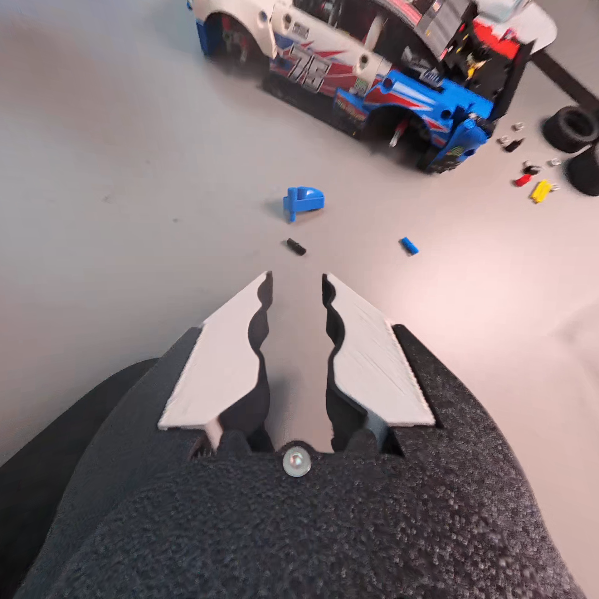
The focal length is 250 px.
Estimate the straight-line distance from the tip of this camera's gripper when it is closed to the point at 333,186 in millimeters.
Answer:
102

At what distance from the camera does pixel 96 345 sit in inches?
6.37

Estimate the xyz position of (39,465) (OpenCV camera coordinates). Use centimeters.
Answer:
(-13.3, 8.5, 12.8)

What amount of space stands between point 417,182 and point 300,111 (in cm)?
12.1

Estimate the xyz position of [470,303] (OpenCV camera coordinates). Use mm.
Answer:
(134, 3, 197)

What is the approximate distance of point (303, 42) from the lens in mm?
190

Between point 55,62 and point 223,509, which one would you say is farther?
point 55,62

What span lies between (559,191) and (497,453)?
29.6cm

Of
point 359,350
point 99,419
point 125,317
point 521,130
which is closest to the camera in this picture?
point 359,350

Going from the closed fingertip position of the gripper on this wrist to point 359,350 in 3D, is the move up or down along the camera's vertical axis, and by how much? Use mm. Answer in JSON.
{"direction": "down", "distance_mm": 31}

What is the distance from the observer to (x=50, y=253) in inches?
6.76

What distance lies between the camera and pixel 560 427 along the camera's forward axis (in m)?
0.181

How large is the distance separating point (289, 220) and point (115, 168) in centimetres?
13.8

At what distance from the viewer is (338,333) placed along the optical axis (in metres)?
0.100

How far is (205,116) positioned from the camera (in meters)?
0.211

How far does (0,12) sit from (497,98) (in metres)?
0.410

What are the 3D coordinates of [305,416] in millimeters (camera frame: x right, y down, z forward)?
(4, 77, 165)

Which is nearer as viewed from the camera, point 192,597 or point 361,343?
point 192,597

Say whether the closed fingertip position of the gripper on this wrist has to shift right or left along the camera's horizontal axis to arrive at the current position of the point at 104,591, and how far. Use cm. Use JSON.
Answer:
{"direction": "left", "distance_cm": 2.9}

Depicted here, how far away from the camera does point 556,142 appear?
0.240 meters

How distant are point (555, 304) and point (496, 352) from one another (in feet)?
0.234

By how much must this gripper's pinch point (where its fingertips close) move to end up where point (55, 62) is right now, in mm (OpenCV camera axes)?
(-201, -180, 54)

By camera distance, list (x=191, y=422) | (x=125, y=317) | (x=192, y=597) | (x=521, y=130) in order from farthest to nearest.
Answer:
(x=521, y=130) > (x=125, y=317) > (x=191, y=422) > (x=192, y=597)

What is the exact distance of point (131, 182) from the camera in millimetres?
190

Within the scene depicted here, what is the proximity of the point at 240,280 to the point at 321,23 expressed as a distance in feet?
0.640

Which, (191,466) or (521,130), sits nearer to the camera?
(191,466)

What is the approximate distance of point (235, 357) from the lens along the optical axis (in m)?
0.081
